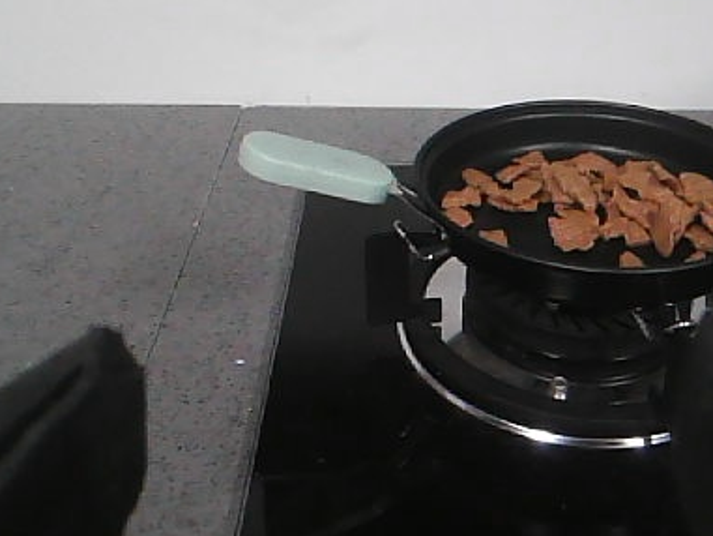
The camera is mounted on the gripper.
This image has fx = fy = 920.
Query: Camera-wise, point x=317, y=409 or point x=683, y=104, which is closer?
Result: point x=317, y=409
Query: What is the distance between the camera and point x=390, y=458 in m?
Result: approximately 0.391 m
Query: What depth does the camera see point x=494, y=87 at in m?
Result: approximately 0.682 m
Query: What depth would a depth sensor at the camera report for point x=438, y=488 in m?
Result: approximately 0.376 m
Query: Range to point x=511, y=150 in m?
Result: approximately 0.479 m
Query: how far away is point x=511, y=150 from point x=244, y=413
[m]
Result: approximately 0.191 m
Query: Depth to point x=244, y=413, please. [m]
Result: approximately 0.424 m
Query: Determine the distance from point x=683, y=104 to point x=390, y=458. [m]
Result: approximately 0.427 m
